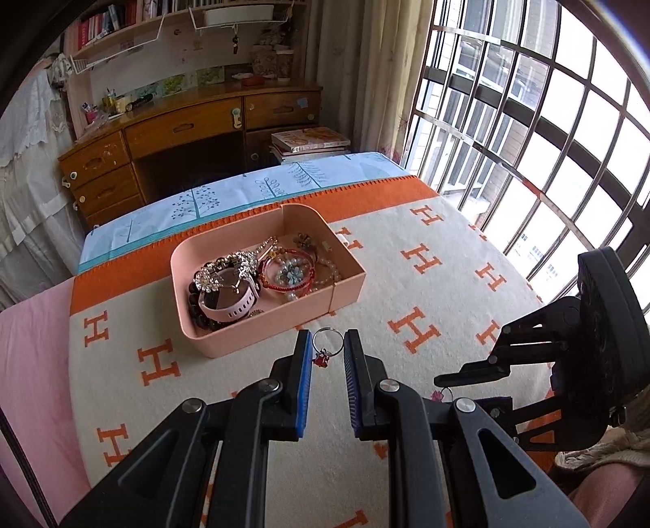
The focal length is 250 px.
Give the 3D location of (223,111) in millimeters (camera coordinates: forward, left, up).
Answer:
(762, 390, 638)

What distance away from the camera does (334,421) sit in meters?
0.19

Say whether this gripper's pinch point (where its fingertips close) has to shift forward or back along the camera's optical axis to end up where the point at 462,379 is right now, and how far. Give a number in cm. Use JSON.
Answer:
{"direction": "forward", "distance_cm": 2.6}

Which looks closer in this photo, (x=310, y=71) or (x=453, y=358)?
(x=453, y=358)

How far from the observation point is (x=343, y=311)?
265 millimetres

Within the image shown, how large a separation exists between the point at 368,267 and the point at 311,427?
0.20 m

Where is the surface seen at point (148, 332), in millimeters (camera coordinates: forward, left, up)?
(222, 194, -63)

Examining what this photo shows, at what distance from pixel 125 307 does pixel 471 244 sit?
0.51 m

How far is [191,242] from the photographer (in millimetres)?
254

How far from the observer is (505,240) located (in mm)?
650

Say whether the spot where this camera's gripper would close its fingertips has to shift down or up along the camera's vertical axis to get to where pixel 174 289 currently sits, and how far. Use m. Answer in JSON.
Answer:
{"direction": "up", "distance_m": 0.022}

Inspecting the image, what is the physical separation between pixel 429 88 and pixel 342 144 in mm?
445

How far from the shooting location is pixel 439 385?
0.17 meters

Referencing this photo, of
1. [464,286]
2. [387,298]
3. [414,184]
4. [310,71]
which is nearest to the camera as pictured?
[387,298]

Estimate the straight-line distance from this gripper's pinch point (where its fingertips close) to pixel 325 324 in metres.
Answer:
0.12

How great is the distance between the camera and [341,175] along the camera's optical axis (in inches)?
17.58

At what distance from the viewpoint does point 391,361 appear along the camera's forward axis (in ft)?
0.76

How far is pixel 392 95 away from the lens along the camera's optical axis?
0.58 metres

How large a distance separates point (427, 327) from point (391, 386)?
204 mm

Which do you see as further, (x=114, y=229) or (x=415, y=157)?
(x=415, y=157)

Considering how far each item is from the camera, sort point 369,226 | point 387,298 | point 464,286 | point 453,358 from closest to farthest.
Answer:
point 453,358, point 387,298, point 464,286, point 369,226

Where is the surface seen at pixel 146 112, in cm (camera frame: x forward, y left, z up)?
(65.2, 71.3, 65.4)

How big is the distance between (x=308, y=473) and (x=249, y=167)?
3.647 ft

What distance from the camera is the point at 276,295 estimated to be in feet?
0.87

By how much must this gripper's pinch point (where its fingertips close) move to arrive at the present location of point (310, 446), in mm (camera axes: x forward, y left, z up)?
(46, 11, -110)

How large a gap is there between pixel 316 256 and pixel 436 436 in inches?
9.71
